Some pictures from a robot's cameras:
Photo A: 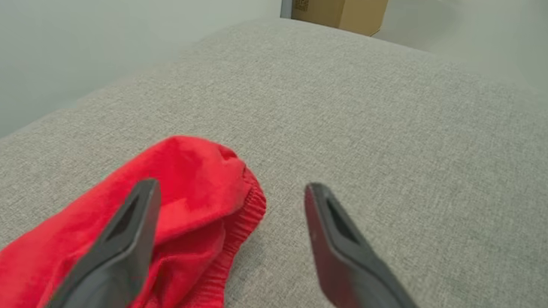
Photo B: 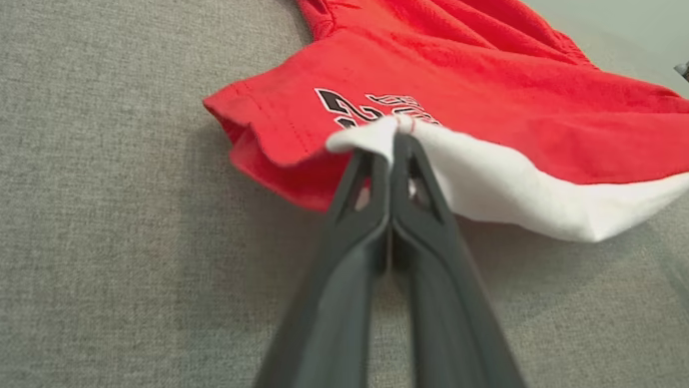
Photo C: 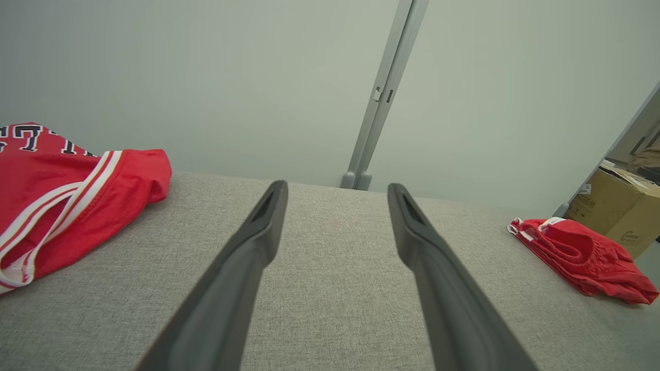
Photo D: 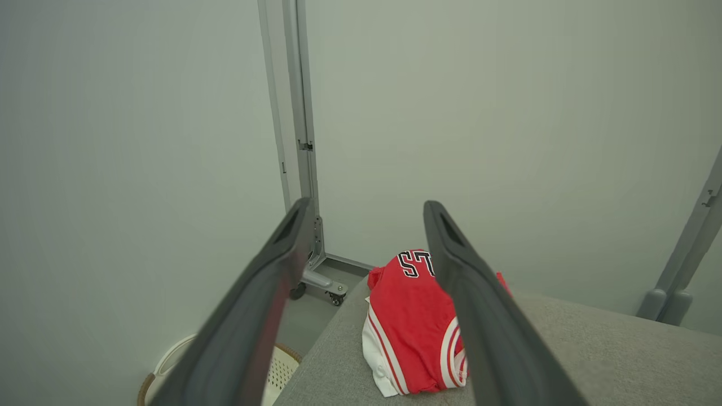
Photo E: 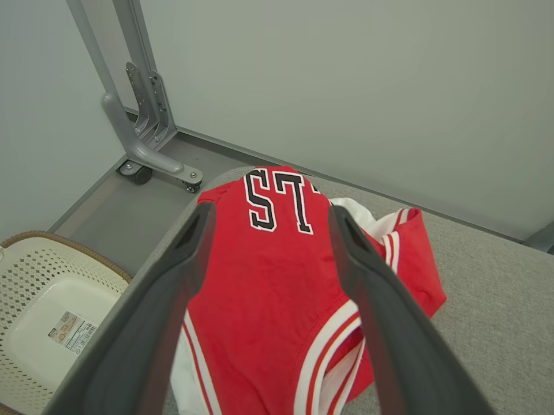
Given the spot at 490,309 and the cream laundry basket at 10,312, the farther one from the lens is the cream laundry basket at 10,312.
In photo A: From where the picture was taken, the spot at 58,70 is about 603 millimetres away.
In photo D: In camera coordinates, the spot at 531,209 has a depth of 609 millimetres.
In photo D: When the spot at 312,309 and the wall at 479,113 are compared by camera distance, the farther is the spot at 312,309.
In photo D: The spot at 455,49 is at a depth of 523 millimetres.
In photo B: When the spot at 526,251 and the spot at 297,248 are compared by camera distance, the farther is the spot at 526,251.
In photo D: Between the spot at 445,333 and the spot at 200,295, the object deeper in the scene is the spot at 200,295.
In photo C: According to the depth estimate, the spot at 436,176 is 820 millimetres from the camera.
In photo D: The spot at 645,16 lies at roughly 427 millimetres from the camera.
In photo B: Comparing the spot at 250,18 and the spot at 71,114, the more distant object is the spot at 250,18.
